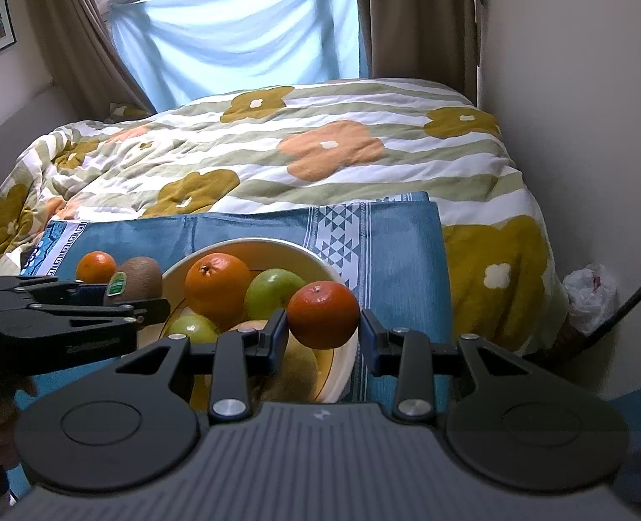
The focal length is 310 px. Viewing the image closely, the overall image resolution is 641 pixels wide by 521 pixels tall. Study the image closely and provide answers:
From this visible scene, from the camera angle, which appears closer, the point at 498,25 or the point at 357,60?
the point at 498,25

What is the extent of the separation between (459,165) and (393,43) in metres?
0.804

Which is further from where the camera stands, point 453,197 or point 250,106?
point 250,106

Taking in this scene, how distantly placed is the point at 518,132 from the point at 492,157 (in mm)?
392

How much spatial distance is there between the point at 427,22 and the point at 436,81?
27.9cm

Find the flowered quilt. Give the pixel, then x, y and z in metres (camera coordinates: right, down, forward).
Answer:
(317, 151), at (-0.009, -0.282, 0.784)

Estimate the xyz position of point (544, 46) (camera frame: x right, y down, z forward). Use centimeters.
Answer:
(61.3, -56.9, 53.7)

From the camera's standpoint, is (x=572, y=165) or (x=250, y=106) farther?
(x=250, y=106)

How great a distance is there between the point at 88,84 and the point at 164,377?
6.566ft

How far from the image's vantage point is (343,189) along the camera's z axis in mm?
689

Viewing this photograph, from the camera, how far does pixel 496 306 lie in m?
0.449

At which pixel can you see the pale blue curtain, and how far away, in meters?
(241, 37), 1.206 meters

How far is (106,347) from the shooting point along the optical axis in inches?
5.02

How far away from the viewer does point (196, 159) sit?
2.935 ft

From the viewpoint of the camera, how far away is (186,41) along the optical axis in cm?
120.0

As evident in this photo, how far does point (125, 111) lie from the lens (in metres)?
1.373

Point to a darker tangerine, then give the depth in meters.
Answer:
[324,315], 0.131 meters

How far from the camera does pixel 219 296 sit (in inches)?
9.56

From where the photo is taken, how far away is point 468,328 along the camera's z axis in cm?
45.3

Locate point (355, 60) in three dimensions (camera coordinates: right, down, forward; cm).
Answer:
(17.1, -96.2, 129.4)
